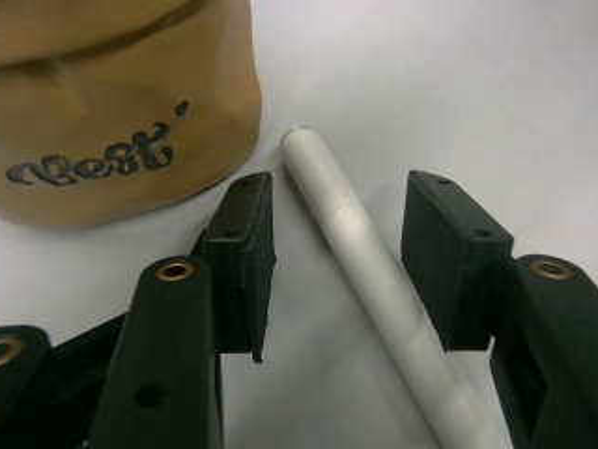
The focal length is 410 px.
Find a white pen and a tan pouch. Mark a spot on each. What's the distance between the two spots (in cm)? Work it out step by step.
White pen: pixel (369, 285), depth ≈ 9.9 cm
Tan pouch: pixel (92, 103), depth ≈ 7.0 cm
Gap in the image plane ≈ 6.3 cm
Depth gap = 9.9 - 7.0 = 2.9 cm
Distance = √(gap in the image plane² + depth gap²) = √(6.3² + 2.9²) = 6.9 cm
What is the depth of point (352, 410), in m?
0.10
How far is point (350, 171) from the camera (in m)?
0.12
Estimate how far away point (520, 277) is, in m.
0.07
